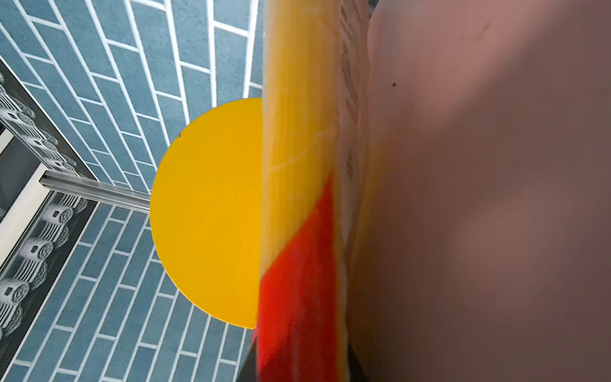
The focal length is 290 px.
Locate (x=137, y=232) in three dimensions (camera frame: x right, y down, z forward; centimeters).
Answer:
(-38.8, 9.0, 66.7)

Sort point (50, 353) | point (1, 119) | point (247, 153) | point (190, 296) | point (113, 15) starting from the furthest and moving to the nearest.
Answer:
point (50, 353) → point (1, 119) → point (113, 15) → point (247, 153) → point (190, 296)

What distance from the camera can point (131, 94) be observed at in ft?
1.276

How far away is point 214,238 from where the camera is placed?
9.46 inches

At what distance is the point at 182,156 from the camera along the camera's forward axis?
0.250m

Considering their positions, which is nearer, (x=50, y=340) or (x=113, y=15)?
(x=113, y=15)

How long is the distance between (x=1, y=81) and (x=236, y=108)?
0.399m

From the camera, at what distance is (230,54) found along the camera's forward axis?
308 millimetres

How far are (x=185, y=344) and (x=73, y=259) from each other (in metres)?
0.292

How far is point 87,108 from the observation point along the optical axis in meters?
0.430

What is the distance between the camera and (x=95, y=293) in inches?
23.59

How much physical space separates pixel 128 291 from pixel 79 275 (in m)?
0.103

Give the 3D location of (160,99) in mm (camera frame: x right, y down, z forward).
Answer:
(-197, -117, 387)

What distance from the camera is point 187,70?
0.337 metres

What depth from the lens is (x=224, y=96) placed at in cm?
36.5

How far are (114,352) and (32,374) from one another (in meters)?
0.132

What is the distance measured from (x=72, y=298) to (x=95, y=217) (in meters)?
0.164

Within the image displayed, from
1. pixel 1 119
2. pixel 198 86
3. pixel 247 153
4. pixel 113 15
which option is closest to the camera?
pixel 247 153

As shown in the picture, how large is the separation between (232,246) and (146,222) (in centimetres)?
54.2

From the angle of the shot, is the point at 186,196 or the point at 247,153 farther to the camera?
the point at 247,153

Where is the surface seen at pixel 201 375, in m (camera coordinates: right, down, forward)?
(-0.211, 0.345, 0.593)

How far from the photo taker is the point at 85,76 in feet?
1.208

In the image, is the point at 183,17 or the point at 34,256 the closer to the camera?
the point at 183,17
